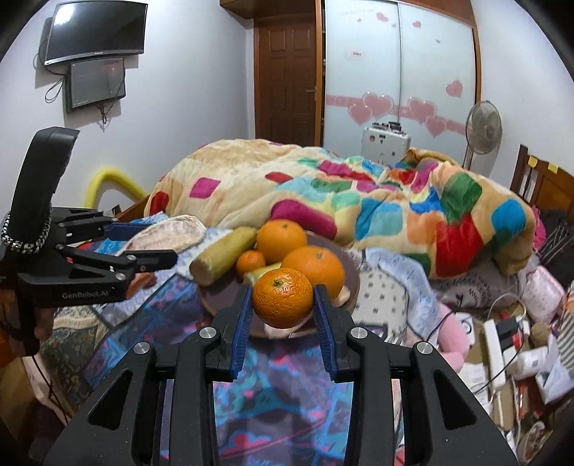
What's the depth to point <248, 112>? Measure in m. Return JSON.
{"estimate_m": 2.531}
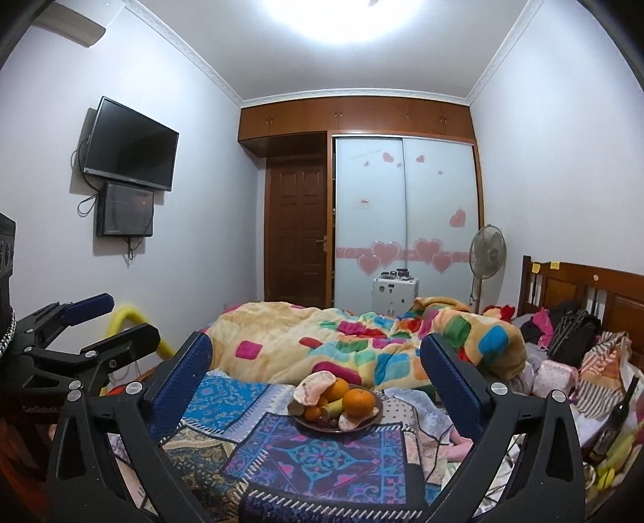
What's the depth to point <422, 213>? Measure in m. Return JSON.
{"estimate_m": 2.156}
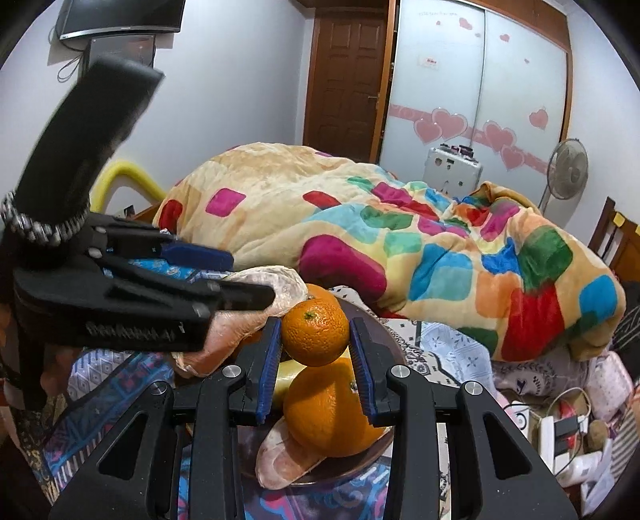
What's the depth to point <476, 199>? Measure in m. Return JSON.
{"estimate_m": 0.830}
